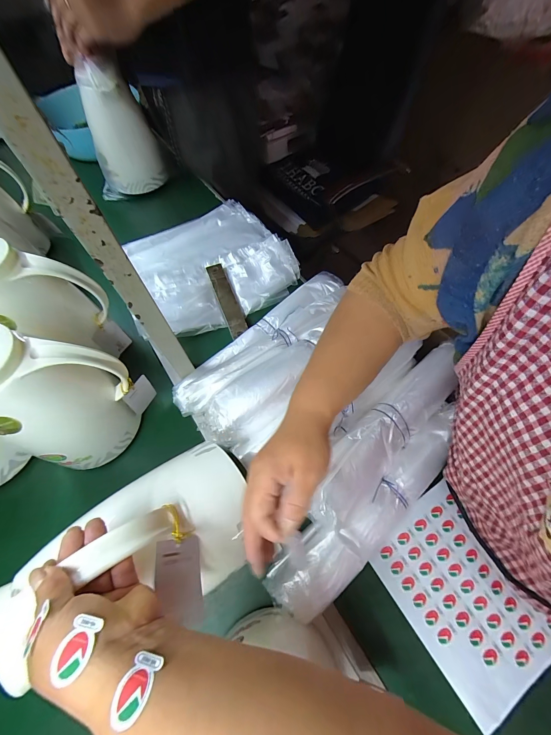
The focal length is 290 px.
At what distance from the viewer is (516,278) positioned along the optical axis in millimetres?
211

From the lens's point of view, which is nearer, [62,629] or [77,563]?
[62,629]

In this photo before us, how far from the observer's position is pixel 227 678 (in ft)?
0.539

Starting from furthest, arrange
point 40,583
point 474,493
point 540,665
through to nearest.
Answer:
point 540,665, point 474,493, point 40,583

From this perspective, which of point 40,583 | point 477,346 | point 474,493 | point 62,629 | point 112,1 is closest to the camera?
point 62,629

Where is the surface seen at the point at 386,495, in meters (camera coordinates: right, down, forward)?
(0.158, 0.184, 0.412)

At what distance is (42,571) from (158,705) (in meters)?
0.135

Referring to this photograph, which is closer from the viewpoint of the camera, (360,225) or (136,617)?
(136,617)

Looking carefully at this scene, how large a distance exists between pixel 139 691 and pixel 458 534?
443 millimetres

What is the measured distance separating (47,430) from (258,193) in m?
1.143

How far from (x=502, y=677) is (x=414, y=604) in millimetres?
118

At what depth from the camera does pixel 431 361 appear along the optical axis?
47.6 centimetres

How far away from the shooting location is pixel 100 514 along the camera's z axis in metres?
0.311

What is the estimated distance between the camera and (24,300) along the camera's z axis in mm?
436

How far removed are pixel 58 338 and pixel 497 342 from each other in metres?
0.604

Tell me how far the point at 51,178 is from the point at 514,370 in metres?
0.398

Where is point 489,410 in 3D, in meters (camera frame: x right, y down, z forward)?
(0.196, 0.039, 0.263)

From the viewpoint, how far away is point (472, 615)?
0.388 meters

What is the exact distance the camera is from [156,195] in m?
0.872

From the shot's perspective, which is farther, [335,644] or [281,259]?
[281,259]

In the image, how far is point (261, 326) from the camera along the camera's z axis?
1.871ft

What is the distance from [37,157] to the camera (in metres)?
0.210

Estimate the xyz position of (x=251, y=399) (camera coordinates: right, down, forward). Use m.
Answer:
(-0.036, 0.048, 0.433)
